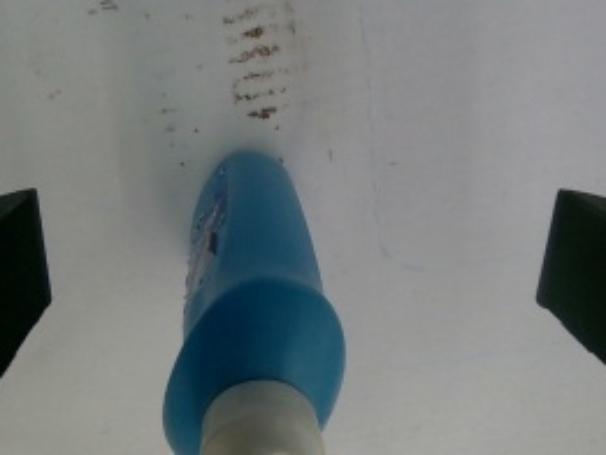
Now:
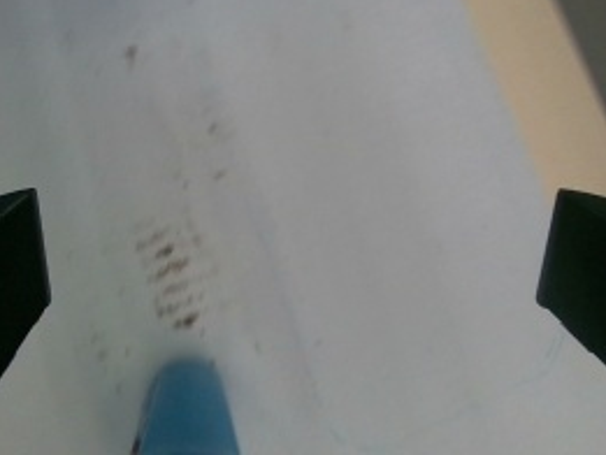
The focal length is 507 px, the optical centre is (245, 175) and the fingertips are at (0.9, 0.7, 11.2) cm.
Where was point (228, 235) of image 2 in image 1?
[328, 28]
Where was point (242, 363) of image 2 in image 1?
[311, 164]
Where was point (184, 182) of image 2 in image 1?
out of view
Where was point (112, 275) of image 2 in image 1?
[192, 47]
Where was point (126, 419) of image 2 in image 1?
[187, 195]
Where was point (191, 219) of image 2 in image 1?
[290, 1]
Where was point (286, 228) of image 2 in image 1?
[395, 33]
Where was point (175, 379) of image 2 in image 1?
[244, 176]
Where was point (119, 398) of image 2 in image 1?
[182, 174]
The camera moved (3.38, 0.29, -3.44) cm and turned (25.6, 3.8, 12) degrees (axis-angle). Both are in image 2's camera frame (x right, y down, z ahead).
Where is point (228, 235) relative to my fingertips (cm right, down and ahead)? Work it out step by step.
Match in image 1: (328, 28)
Lens distortion: small
With the camera's turn undone = (328, 28) rotated by (-25.6, -3.8, -12) degrees = (284, 248)
Parallax in x = 284 − 228 = 56 px
Pixels from centre = 284 − 245 = 39 px
Depth = (focal length × move right − pixels from centre × move ahead) / parallax = (507 × 3.38 − 39 × (-3.44)) / 56 = (1713.66 − (-134.16)) / 56 = 1847.82 / 56 = 33.0 cm
Right of the camera = (x − centre x) × depth / focal length = (228 − 245) × 33.0 / 507 = -1.1 cm
Down from the camera = (y − centre y) × depth / focal length = (235 − 175) × 33.0 / 507 = 3.9 cm
Offset = (right, down, depth) − fingertips = (-1.1, 3.9, 33.0) − (0.9, 0.7, 11.2) = (-2.0, 3.2, 21.8) cm
Would closing now pinch that exact spot? no
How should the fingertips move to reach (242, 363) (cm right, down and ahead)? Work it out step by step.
Match in image 1: (311, 164)
Lens distortion: small
With the camera's turn undone = (311, 164) rotated by (-25.6, -3.8, -12) degrees = (302, 390)
Parallax in x = 302 − 242 = 60 px
Pixels from centre = 302 − 245 = 57 px
Depth = (focal length × move right − pixels from centre × move ahead) / parallax = (507 × 3.38 − 57 × (-3.44)) / 60 = (1713.66 − (-196.08)) / 60 = 1909.74 / 60 = 31.8 cm
Right of the camera = (x − centre x) × depth / focal length = (242 − 245) × 31.8 / 507 = -0.2 cm
Down from the camera = (y − centre y) × depth / focal length = (363 − 175) × 31.8 / 507 = 11.8 cm
Offset = (right, down, depth) − fingertips = (-0.2, 11.8, 31.8) − (0.9, 0.7, 11.2) = (-1.1, 11.1, 20.6) cm
Would closing now pinch that exact spot? no
